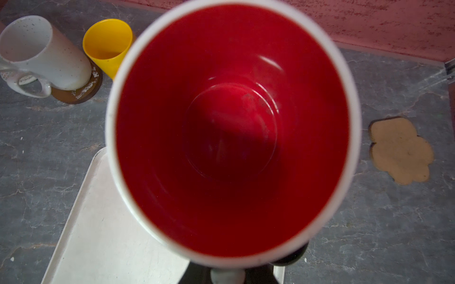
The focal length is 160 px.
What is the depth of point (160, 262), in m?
0.274
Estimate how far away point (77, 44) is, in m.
0.390
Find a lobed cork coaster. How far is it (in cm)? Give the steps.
Position in the image: (401, 150)
Opposite edges: (395, 117), (407, 184)
Size in pixels = √((407 − 395)² + (184 − 117)²) = 68 px
Physical size ≈ 12.7 cm
Depth = focal length × physical size ÷ size in pixels = 160 × 12.7 ÷ 68 = 29.9 cm
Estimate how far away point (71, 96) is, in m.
0.342
